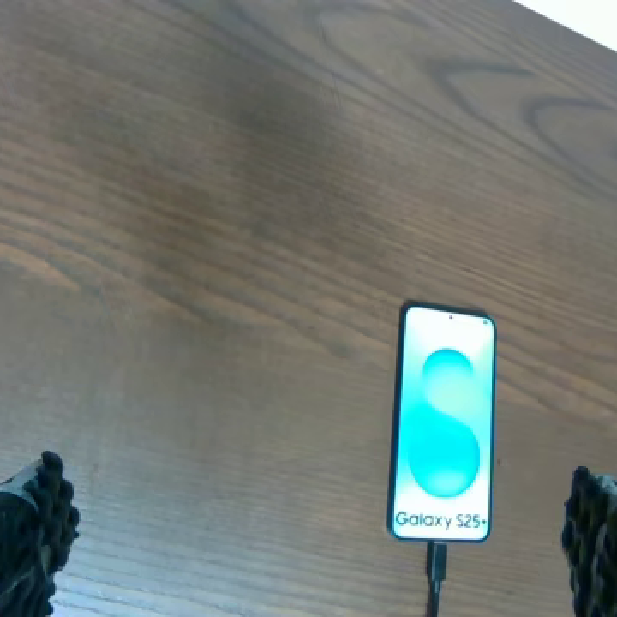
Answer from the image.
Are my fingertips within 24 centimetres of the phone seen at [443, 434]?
No.
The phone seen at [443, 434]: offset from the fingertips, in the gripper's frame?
Right by 8.3 centimetres, down by 17.4 centimetres and forward by 23.6 centimetres.
